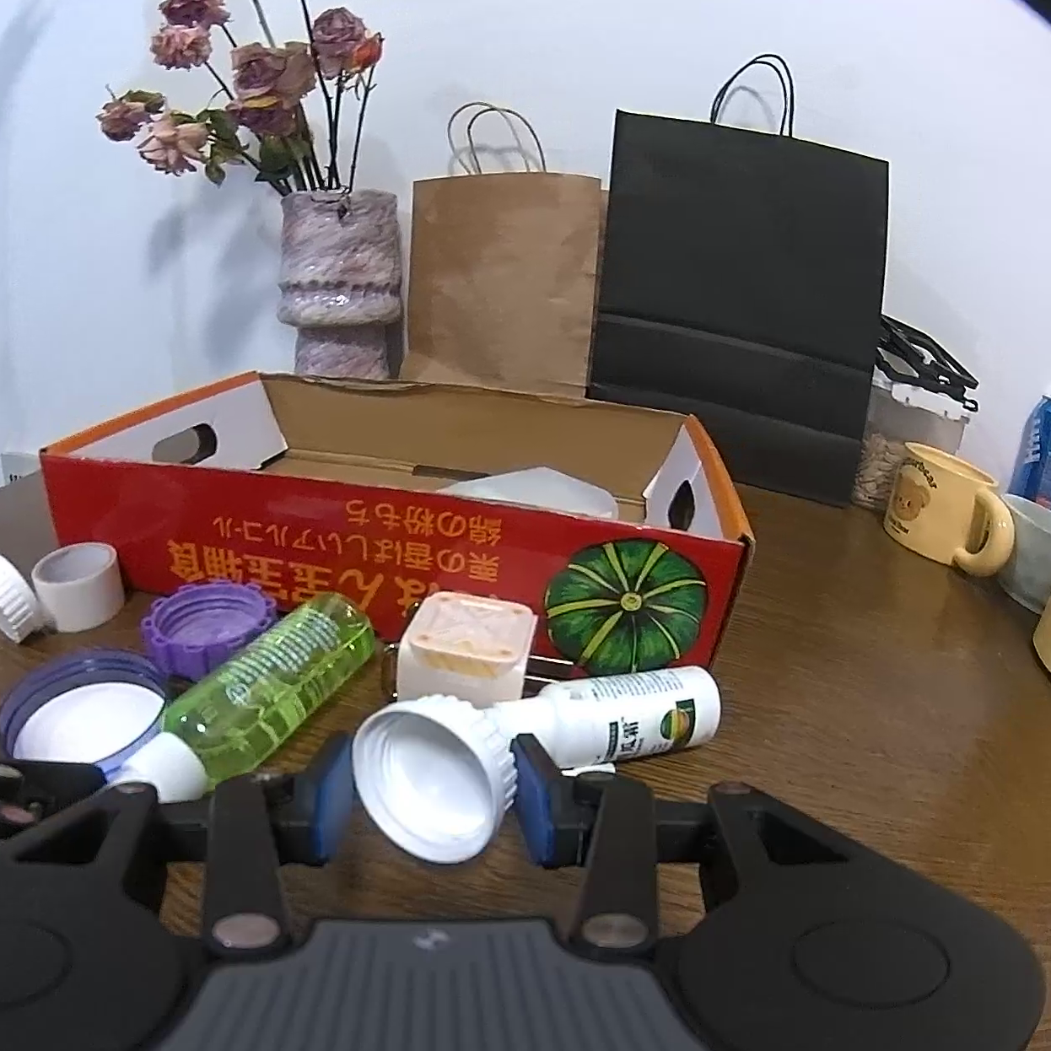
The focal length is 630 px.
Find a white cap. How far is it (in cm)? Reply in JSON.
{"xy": [433, 768], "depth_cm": 14.1}
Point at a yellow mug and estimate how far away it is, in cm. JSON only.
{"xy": [944, 513], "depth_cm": 37.4}
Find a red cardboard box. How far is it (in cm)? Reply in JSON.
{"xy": [297, 487], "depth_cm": 23.7}
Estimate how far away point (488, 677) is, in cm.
20.6
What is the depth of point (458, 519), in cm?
22.5
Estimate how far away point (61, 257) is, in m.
0.838
